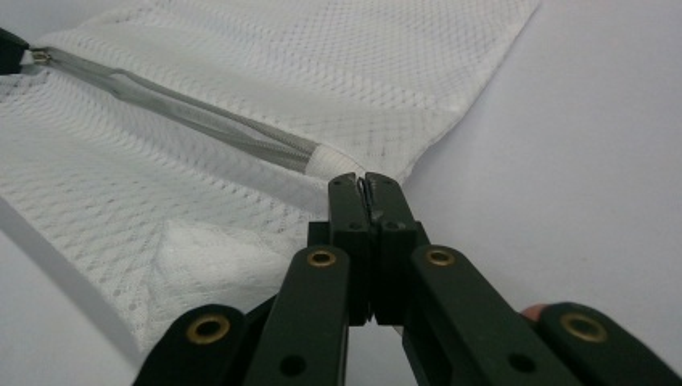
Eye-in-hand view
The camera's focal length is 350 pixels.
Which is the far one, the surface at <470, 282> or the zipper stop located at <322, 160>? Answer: the zipper stop located at <322, 160>
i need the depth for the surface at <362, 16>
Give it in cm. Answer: 28.3 centimetres
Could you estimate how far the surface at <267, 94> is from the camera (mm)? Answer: 209 millimetres
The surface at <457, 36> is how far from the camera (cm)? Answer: 25.9 centimetres
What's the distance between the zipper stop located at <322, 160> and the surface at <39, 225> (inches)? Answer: 5.2 inches
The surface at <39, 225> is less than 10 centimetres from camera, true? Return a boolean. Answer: false
